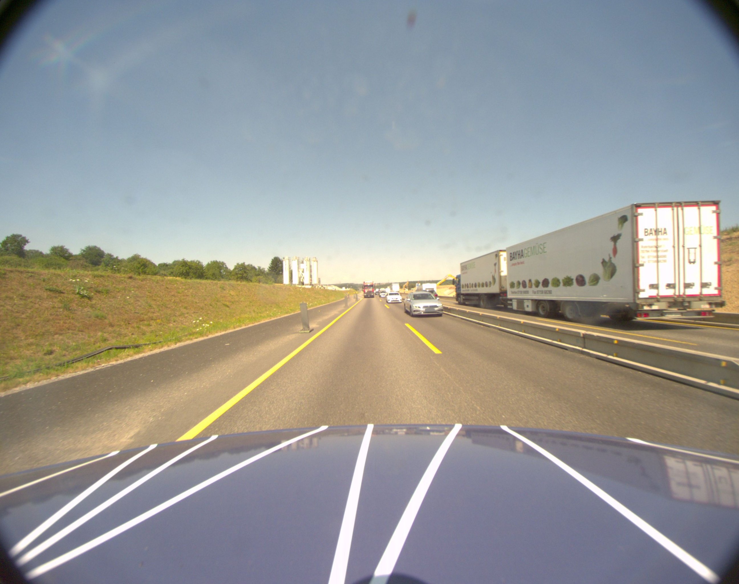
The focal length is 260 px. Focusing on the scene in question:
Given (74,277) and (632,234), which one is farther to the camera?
(74,277)

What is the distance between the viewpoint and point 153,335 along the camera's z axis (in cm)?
1118

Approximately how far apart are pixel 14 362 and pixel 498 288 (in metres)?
20.9

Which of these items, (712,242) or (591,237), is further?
(591,237)

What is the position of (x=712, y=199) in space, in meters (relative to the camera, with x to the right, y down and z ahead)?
(9.67, -2.70, 7.34)

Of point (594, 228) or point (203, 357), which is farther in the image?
point (594, 228)

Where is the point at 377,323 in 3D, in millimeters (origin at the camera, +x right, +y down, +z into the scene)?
(322, 1475, 13493)

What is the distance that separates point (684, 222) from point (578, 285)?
352 centimetres

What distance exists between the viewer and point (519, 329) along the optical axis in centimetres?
817

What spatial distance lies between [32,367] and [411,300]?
607 inches

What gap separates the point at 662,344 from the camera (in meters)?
6.98

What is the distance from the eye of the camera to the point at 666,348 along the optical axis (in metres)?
6.75

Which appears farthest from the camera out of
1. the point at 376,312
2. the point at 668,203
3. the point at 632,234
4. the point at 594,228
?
the point at 376,312

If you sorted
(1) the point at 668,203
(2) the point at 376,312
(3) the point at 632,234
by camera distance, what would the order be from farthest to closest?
(2) the point at 376,312 > (3) the point at 632,234 > (1) the point at 668,203

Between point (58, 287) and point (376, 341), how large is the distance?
13498 mm

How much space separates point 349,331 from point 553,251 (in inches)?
388

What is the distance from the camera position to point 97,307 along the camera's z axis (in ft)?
36.9

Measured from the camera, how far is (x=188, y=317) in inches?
591

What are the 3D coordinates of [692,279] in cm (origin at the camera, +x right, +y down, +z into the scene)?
(910, -43, 736)

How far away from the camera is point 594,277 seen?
9664 mm

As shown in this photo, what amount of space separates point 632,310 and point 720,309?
195cm

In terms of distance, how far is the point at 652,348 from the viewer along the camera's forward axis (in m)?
6.75

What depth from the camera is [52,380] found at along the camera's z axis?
5857 millimetres
